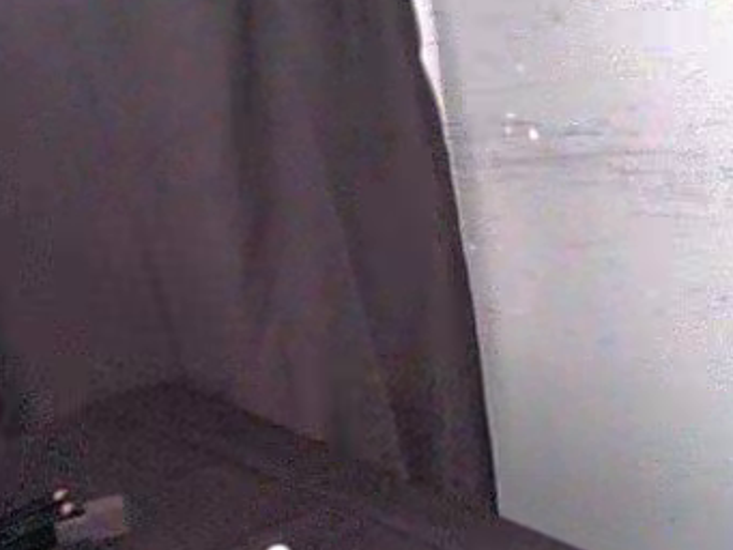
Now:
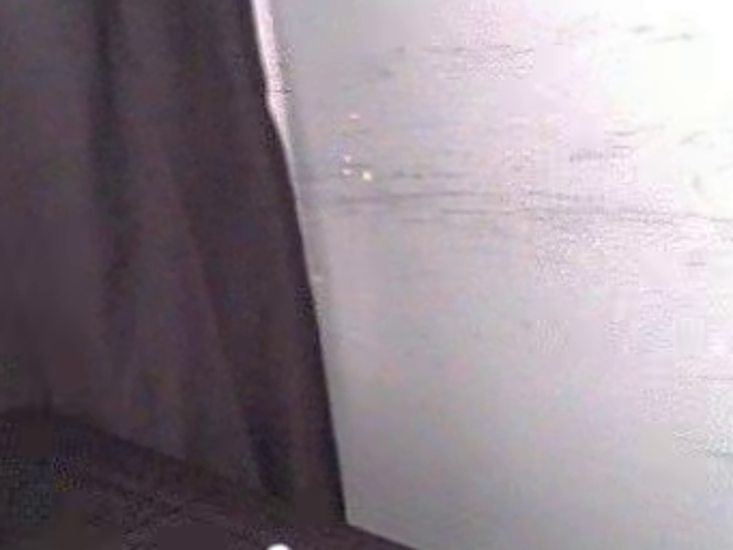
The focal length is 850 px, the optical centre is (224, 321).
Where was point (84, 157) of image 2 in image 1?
[224, 122]
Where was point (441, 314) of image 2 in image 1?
[615, 287]
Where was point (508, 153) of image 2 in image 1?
[705, 105]
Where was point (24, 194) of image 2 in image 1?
[162, 161]
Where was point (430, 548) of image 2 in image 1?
[593, 541]
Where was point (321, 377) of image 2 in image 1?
[474, 353]
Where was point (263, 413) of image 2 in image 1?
[409, 391]
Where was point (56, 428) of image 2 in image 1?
[195, 404]
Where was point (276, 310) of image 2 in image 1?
[426, 282]
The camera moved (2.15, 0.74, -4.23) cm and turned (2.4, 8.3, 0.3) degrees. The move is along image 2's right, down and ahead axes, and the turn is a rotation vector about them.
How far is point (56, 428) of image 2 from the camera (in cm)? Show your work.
Match in image 1: (195, 404)
Lens distortion: small
Corrected for the turn = (195, 404) rotated by (-2.4, -8.3, -0.3) degrees = (70, 442)
Disparity in x = 70 - 56 = 14 px
Pixels from centre = 70 - 224 = -154 px
Depth = (focal length * move right - pixels from centre * move ahead) / disparity = (850 * 2.15 - (-154) * (-4.23)) / 14 = (1827.5 - 651.42) / 14 = 1176.08 / 14 = 84.0 cm
